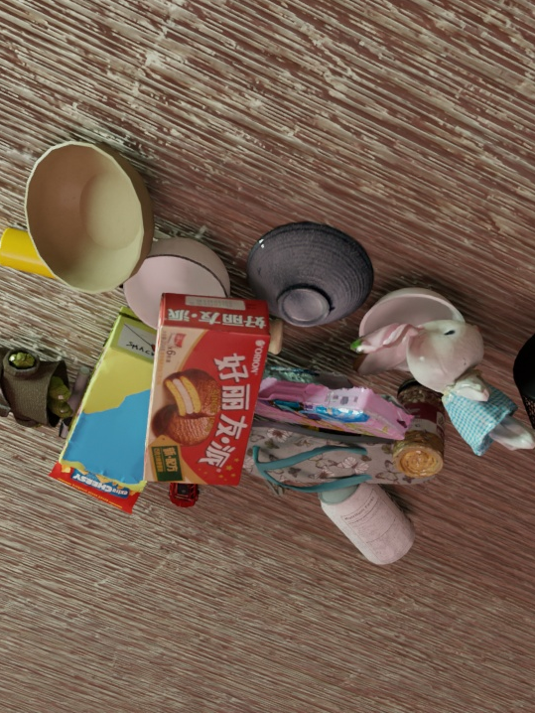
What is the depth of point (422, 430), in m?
1.004
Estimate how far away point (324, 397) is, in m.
0.988
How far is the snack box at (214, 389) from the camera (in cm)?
99.3
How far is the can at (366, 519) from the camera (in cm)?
118.6
